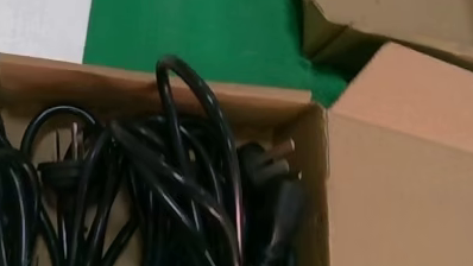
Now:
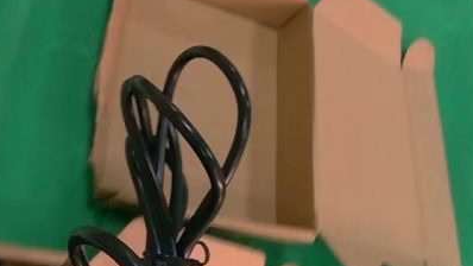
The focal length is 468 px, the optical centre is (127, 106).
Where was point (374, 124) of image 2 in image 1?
out of view
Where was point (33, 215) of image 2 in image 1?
[240, 72]
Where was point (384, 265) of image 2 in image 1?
out of view
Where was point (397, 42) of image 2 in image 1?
out of view
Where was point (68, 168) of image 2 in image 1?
[266, 20]
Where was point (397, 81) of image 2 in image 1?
out of view
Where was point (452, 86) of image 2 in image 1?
out of view
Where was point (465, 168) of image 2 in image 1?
out of view
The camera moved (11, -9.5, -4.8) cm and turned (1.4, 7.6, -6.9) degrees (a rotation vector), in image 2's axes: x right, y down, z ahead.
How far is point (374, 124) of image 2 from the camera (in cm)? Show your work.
Match in image 1: out of view, so can't triangulate
Estimated depth ≈ 50.3 cm
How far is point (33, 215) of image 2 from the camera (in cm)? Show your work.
Match in image 1: (240, 72)
Lens distortion: small
Corrected for the turn = (240, 72) rotated by (-1.4, -7.6, 6.9) degrees = (179, 94)
Parallax in x = 179 − 33 = 146 px
Pixels from centre = 179 − 127 = 52 px
Depth = (focal length × move right − pixels from centre × move ahead) / parallax = (468 × 11 − 52 × (-4.8)) / 146 = (5148 − (-249.6)) / 146 = 5397.6 / 146 = 37.0 cm
